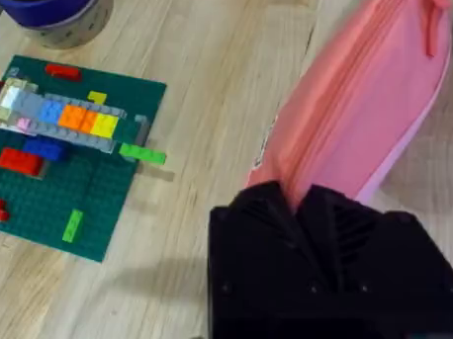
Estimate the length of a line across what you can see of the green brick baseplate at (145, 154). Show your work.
Actual span ~ 3.3 cm
Edge pixels: (119, 148), (166, 159)
Span in pixels = sqrt((166 - 119)**2 + (159 - 148)**2) = 48 px
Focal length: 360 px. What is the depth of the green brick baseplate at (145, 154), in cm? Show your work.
Depth = focal length * actual span / span in pixels = 360 * 3.3 / 48 = 24.8 cm
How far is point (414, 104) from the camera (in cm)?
22.9
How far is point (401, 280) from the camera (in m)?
0.111
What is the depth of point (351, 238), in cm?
13.2
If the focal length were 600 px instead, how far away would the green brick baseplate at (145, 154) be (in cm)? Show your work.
Depth = focal length * actual span / span in pixels = 600 * 3.3 / 48 = 41.2 cm
